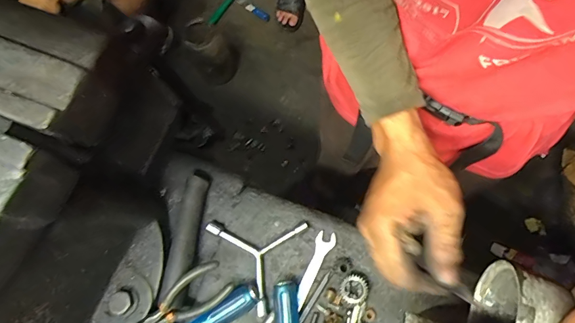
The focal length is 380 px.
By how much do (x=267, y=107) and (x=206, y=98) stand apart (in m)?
0.247

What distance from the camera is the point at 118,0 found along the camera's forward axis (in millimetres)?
1187

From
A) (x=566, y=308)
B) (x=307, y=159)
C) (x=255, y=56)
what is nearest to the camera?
(x=566, y=308)

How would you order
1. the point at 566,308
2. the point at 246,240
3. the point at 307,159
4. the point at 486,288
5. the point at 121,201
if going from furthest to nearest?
the point at 307,159, the point at 246,240, the point at 121,201, the point at 486,288, the point at 566,308

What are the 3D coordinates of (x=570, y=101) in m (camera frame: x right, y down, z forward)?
(0.258, -0.055, 0.327)

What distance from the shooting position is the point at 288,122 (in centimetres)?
146.0

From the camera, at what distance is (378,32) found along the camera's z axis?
0.328 meters

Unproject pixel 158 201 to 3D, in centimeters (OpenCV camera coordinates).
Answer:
(-16.3, 5.0, 49.2)

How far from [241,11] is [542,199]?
4.568 feet

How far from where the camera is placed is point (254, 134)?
1.452 m

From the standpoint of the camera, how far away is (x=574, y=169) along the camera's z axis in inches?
43.67

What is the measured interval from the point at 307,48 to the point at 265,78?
213 mm

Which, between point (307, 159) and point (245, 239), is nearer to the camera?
point (245, 239)

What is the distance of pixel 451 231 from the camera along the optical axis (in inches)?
11.60

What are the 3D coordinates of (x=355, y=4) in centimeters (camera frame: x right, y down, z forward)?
(6.0, -13.9, 32.4)

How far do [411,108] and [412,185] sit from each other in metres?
0.073

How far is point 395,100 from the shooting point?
0.327 m

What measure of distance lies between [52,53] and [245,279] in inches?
12.75

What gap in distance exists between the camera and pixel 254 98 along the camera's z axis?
1509 mm

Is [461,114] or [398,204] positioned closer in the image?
[398,204]

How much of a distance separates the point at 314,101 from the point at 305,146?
7.60 inches

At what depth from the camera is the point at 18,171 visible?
243 mm

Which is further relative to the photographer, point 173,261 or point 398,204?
point 173,261
